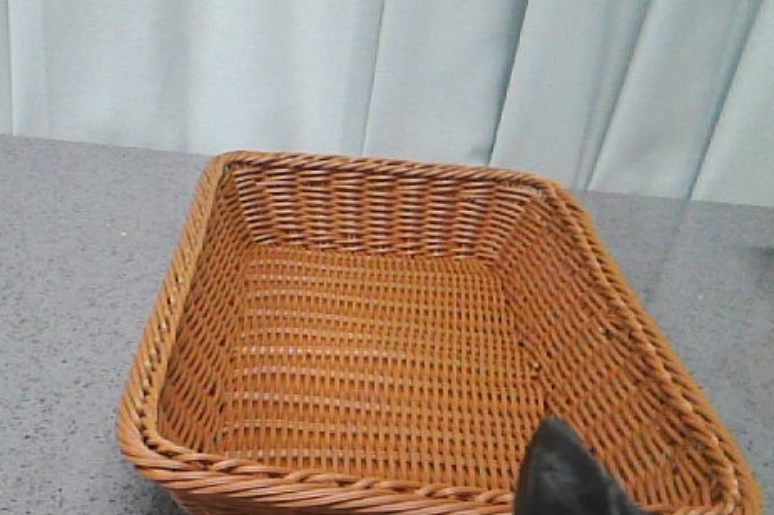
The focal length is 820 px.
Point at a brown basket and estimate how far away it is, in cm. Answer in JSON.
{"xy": [410, 380], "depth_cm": 44.6}
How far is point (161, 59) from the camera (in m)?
0.71
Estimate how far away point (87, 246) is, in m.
0.57
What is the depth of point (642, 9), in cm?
67.0
